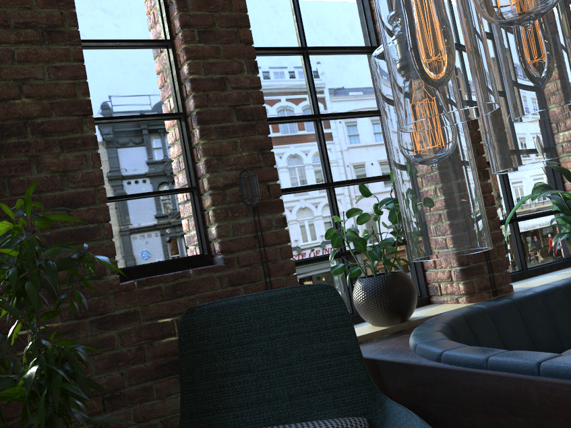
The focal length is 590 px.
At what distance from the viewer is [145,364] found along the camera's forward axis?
209 centimetres

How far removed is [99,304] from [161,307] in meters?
0.23

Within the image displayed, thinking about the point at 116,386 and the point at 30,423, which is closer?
the point at 30,423

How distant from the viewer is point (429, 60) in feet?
1.59

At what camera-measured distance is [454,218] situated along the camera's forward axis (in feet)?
1.87

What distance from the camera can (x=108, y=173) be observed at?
2.25 m

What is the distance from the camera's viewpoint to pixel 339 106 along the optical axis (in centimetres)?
304

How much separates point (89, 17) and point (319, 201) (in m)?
1.33

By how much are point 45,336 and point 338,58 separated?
1981 mm

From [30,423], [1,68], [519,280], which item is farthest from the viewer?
[519,280]

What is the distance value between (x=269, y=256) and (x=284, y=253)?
0.07 meters

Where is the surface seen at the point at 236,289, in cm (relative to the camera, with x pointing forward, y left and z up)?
(230, 19, -29)

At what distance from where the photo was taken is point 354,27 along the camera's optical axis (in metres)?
3.16

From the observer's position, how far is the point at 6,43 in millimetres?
1980

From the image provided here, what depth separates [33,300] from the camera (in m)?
1.36

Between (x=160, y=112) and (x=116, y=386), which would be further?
(x=160, y=112)

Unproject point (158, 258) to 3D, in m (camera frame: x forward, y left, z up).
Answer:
(2.30, 0.50, -0.17)

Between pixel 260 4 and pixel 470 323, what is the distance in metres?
1.77

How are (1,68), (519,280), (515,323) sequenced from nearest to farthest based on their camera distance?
1. (1,68)
2. (515,323)
3. (519,280)

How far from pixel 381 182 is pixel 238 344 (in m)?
1.40

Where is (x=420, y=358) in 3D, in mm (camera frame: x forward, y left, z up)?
(2068, -456, -490)

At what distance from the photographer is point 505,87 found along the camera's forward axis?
1.23ft

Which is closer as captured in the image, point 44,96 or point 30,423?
point 30,423
